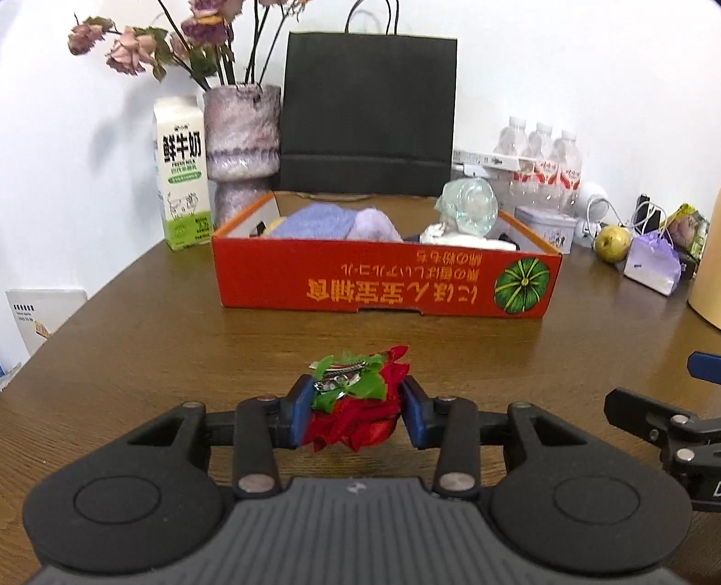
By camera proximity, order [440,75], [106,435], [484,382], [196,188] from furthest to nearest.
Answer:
[196,188] > [440,75] > [484,382] > [106,435]

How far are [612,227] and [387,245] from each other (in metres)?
0.477

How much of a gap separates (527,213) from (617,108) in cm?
40.8

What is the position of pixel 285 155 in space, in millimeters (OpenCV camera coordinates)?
(-109, -201, 466)

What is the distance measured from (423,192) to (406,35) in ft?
0.807

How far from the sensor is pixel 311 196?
0.481 meters

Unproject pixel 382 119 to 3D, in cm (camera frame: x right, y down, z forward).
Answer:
(3.2, -24.9, 44.9)

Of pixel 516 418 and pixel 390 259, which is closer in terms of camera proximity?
pixel 516 418

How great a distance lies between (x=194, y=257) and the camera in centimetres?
43.3

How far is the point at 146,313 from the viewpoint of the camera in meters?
0.299

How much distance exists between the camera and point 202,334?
0.889 ft

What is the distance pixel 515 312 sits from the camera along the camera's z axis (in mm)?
310

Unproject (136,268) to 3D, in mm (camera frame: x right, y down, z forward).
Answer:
(-308, -35, 400)

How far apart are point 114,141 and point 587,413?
843mm

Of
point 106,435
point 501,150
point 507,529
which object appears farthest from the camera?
point 501,150

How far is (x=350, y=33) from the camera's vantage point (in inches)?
15.56

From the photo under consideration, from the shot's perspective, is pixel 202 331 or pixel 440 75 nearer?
pixel 202 331

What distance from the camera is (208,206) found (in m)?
0.471

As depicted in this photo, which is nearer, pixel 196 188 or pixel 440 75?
pixel 440 75

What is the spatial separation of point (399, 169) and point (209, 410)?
410 mm

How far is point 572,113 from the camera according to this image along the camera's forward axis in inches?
20.95

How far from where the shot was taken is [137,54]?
28.4 cm

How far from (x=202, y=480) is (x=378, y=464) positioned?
133mm
